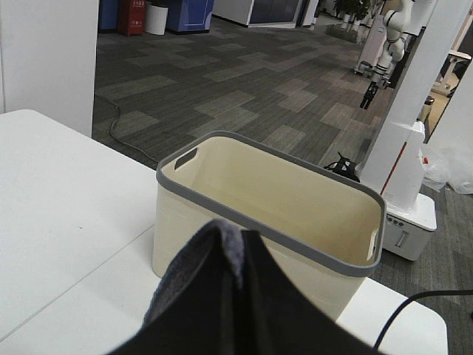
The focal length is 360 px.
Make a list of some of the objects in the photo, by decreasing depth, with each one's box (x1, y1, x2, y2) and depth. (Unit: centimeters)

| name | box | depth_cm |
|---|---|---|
| white trash bin | [144, 2, 168, 35] | 541.8 |
| clear plastic bag | [443, 148, 473, 194] | 330.3 |
| clear plastic bag | [421, 144, 450, 192] | 317.6 |
| beige storage bin | [152, 132, 386, 320] | 72.2 |

